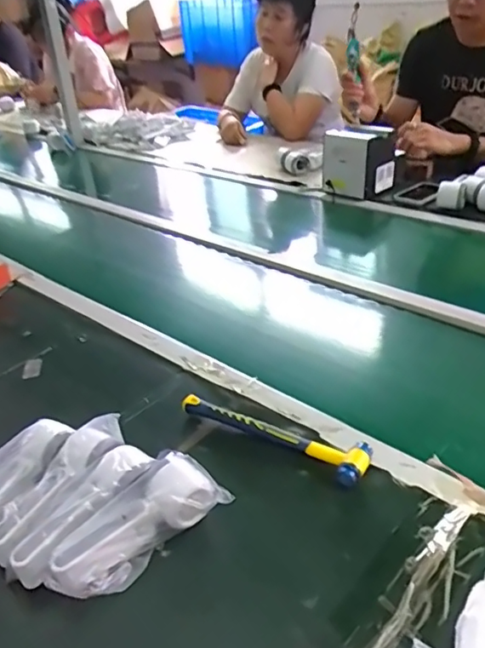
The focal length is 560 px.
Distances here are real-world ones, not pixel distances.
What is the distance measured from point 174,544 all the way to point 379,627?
211 mm

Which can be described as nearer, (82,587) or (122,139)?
(82,587)

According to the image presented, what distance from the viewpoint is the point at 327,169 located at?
4.477 ft

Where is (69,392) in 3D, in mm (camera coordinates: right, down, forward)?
(-252, 100, 802)

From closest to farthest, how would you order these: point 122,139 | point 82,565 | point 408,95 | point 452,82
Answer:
point 82,565, point 452,82, point 408,95, point 122,139

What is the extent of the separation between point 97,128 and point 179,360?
1.422 metres

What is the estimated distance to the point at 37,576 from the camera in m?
0.513

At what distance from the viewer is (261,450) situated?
0.661 meters

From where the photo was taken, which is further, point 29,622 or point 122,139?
point 122,139

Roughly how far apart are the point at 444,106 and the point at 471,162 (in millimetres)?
333

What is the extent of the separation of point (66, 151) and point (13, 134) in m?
0.590

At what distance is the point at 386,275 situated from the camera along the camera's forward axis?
181.6 centimetres

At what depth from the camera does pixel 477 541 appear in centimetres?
52.6

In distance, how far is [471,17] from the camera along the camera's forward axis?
4.471ft

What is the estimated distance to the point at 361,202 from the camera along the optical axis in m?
1.307

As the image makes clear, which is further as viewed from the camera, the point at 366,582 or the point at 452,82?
the point at 452,82

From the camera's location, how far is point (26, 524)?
538 mm

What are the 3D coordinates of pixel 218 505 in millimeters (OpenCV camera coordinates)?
(-26, 195, 593)

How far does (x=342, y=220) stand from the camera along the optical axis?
1.394 metres

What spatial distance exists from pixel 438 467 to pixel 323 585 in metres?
0.203

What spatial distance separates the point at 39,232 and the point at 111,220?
0.712 feet

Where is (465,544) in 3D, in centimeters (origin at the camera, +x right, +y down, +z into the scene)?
(21.0, 20.8, 52.4)

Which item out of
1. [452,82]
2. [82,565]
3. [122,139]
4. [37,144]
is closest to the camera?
[82,565]
